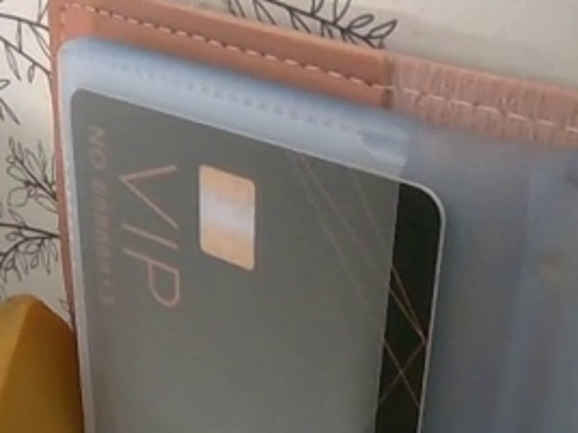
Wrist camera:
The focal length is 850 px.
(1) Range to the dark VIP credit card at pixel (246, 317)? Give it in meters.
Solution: The camera is 0.105 meters from the dark VIP credit card at pixel (246, 317).
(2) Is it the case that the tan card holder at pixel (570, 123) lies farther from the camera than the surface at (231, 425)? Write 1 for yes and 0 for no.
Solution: 0
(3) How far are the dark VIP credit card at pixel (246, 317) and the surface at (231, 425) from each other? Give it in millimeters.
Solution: I'd say 17 millimeters.
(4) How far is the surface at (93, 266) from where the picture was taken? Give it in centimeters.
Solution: 12.1 centimeters from the camera.
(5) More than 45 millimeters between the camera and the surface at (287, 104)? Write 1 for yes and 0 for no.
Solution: 1
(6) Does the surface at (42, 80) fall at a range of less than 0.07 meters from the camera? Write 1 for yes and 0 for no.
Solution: 0
